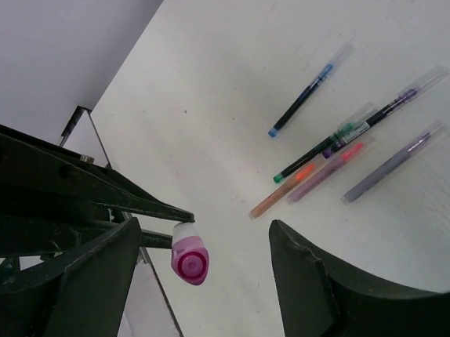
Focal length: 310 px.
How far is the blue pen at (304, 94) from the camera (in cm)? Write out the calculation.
Actual size ≈ 14.4 cm
Endpoints: (269, 134), (351, 44)
Apparent size = √((351 − 269)² + (134 − 44)²) = 122 px
Depth = focal length × actual size / apparent size = 310 × 14.4 / 122 = 36.6 cm
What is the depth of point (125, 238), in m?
0.12
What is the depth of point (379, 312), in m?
0.05
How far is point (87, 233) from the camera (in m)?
0.18
